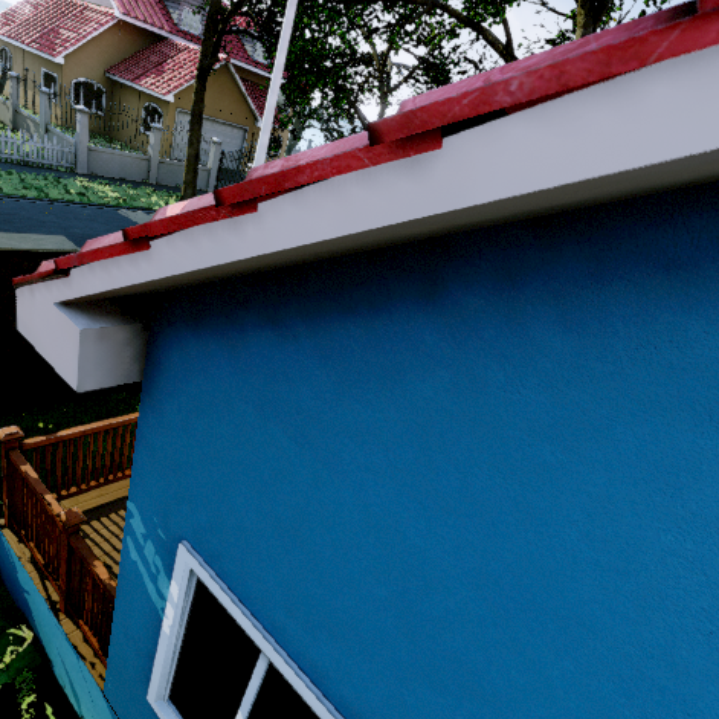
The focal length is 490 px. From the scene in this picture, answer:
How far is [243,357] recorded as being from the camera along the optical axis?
69.7 inches

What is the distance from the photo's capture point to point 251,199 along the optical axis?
1210 mm

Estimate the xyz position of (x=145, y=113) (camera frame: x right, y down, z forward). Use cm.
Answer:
(-1224, -1380, 2837)

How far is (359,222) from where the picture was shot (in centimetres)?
105

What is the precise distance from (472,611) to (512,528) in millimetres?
304

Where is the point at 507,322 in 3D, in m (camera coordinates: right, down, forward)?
(0.34, -0.08, 1.20)

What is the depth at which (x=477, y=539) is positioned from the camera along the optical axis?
4.30 ft

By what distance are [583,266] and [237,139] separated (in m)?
34.0

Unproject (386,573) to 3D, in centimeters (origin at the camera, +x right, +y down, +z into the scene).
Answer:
(8, 69, 151)

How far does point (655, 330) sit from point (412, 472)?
0.69 metres

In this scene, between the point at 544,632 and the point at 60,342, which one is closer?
the point at 544,632

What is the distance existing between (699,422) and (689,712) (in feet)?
2.16

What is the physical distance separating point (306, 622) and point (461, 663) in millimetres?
649

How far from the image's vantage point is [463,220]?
3.49 ft

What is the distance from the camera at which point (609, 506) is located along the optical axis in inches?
43.8

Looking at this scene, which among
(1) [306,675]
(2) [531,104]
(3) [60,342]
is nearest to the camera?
(2) [531,104]

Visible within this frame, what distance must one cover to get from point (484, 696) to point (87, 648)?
3517mm

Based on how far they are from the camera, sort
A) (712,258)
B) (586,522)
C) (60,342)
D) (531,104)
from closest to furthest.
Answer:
(712,258)
(586,522)
(531,104)
(60,342)

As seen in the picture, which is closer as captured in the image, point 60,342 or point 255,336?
point 255,336

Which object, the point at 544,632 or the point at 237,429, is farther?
the point at 237,429

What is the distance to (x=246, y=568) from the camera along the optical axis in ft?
6.42

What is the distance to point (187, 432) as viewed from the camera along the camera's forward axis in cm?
207

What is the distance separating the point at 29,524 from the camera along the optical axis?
3.85m
